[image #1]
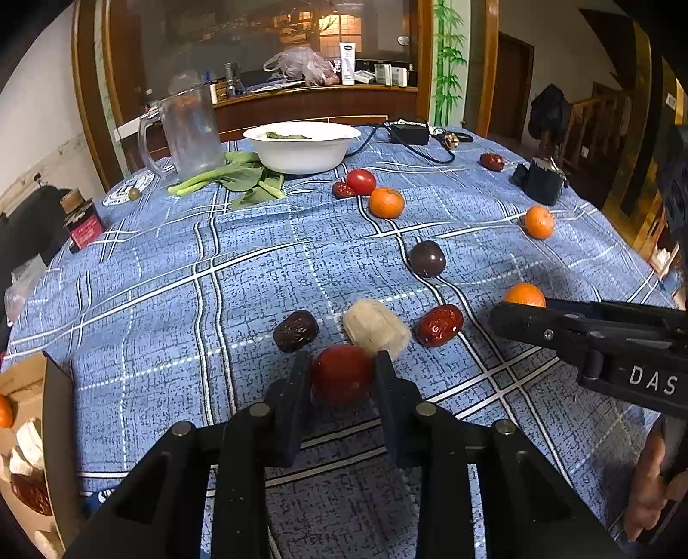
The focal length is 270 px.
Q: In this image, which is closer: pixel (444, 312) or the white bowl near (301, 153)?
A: Pixel (444, 312)
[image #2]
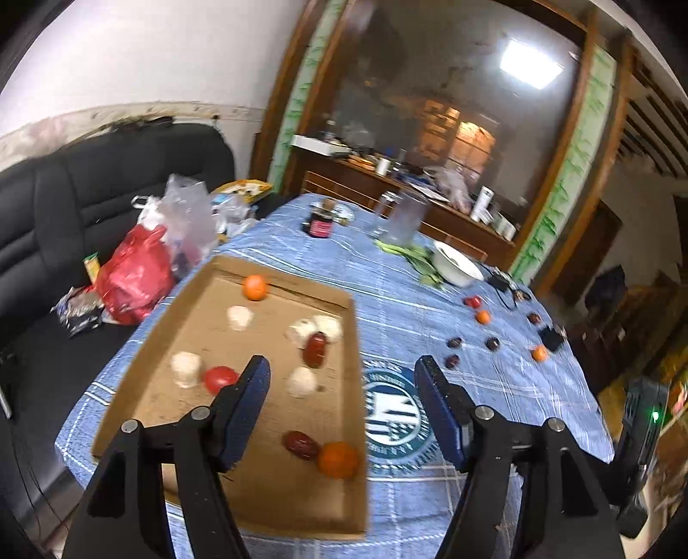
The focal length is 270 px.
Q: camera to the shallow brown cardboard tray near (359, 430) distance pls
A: 21.4 centimeters
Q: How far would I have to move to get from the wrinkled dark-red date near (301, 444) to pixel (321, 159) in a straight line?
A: 128.0 centimeters
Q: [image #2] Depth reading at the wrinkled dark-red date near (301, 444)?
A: 19.4 centimeters
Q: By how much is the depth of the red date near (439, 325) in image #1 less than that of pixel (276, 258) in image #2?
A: 29.2 centimeters
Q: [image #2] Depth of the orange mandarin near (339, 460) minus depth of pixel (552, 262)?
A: -83.5 centimeters
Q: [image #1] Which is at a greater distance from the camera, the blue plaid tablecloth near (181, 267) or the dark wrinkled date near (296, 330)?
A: The blue plaid tablecloth
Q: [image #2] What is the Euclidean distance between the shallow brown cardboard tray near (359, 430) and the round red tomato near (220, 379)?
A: 13.1 centimeters
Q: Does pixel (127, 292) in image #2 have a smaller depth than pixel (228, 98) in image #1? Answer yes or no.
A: Yes
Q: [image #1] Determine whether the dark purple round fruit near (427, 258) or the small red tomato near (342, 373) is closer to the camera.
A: The small red tomato
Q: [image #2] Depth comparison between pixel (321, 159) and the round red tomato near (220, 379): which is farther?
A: Pixel (321, 159)
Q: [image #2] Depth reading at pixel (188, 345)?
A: 24.2 centimeters
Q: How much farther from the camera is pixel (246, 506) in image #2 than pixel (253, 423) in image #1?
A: 7.0 centimeters
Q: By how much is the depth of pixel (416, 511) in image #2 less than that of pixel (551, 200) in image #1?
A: 9.3 centimeters
